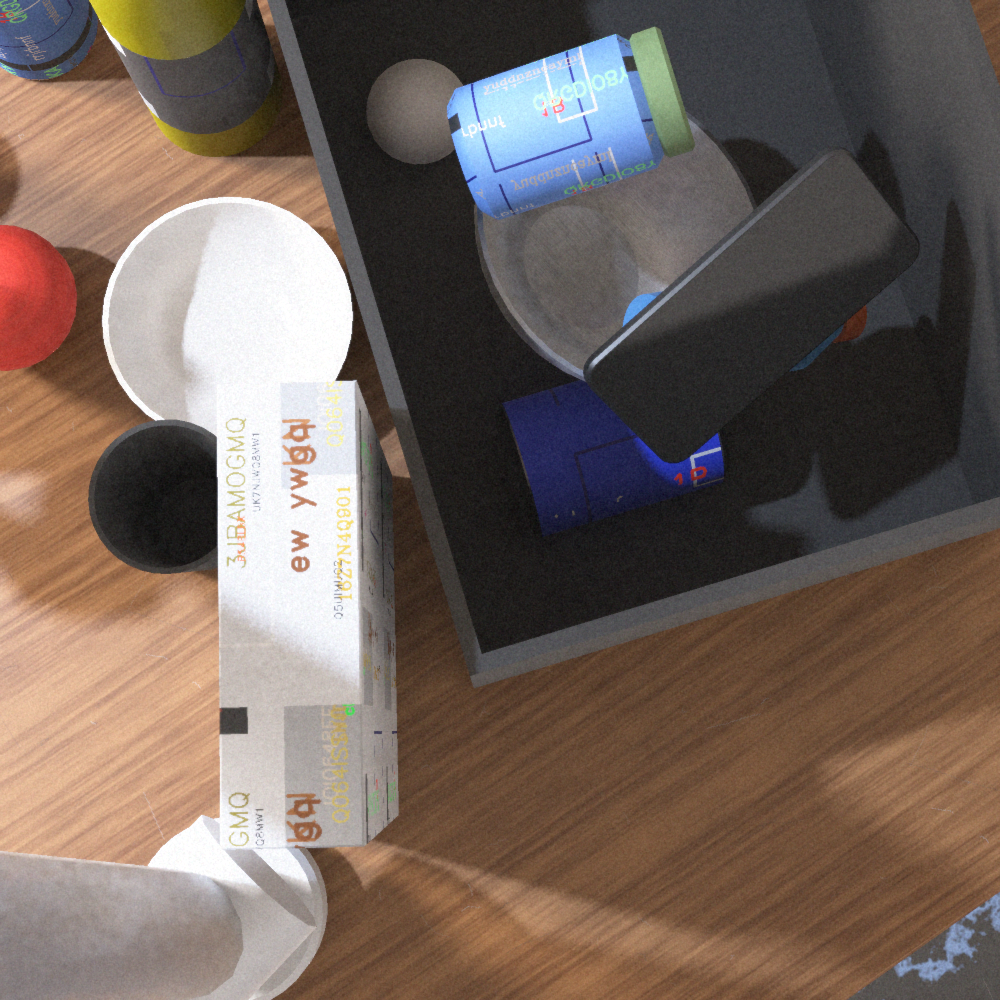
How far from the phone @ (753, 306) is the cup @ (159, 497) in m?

0.349 m or so.

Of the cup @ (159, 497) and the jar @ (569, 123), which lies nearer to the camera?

the jar

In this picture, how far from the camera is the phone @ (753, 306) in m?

Somewhere near 0.845 m.

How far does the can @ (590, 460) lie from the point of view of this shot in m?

Somewhere near 0.932 m.

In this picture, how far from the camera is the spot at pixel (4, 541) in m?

About 1.001 m from the camera.

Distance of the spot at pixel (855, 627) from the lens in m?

Estimated at 0.998 m.

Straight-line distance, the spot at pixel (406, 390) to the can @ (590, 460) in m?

Around 0.132 m, point to point.

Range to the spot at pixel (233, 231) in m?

Its depth is about 0.997 m.

